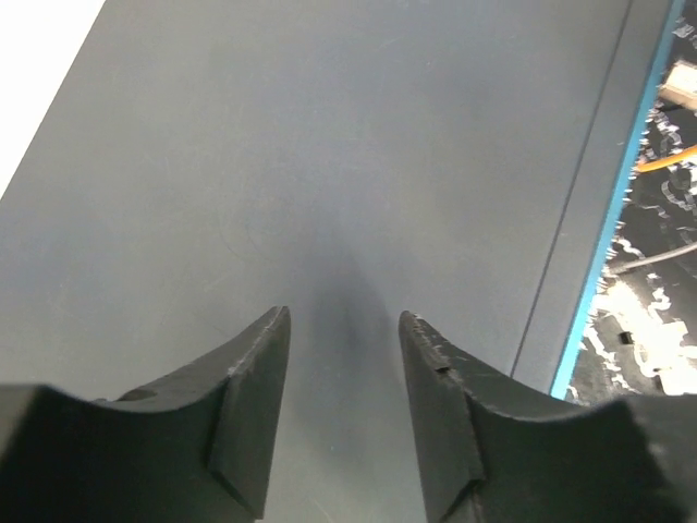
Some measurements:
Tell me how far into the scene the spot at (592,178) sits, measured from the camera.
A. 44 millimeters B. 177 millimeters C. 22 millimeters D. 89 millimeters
B.
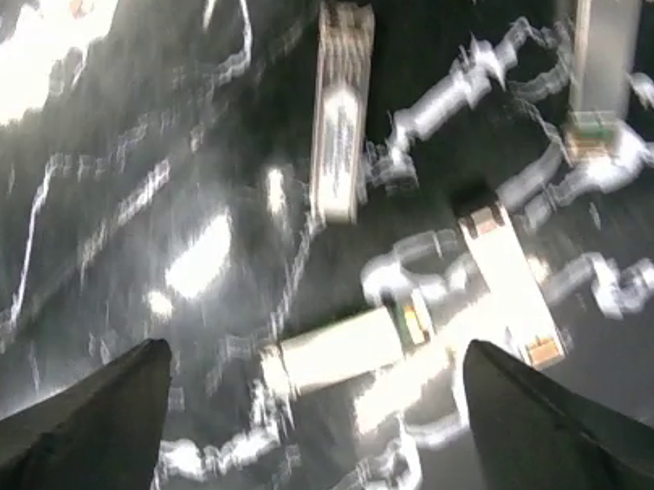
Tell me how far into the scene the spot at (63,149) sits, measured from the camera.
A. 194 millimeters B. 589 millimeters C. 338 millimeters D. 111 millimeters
A.
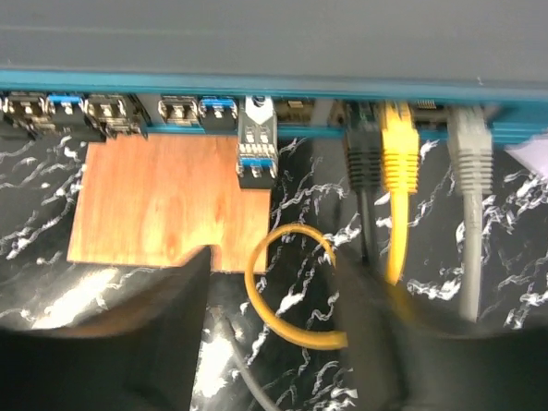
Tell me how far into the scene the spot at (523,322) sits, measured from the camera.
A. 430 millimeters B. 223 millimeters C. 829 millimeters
A.
